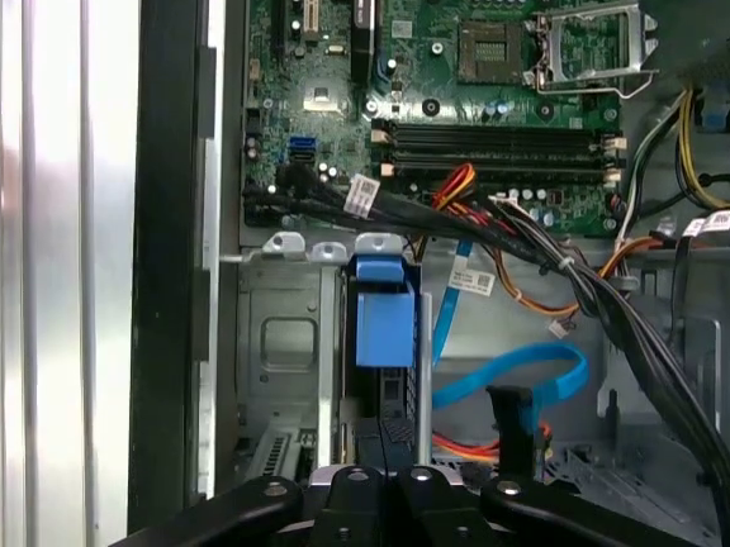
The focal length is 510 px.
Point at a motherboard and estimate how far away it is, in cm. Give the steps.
Pixel: (397, 50)
Endpoints: (247, 76), (590, 87)
Size in the image = √((590 - 247)² + (87 - 76)²) = 343 px
Physical size ≈ 22.3 cm
Depth = focal length × physical size / size in the image = 510 × 22.3 / 343 = 33.2 cm
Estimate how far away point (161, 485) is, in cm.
16.4
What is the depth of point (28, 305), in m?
0.341
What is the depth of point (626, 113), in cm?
33.9
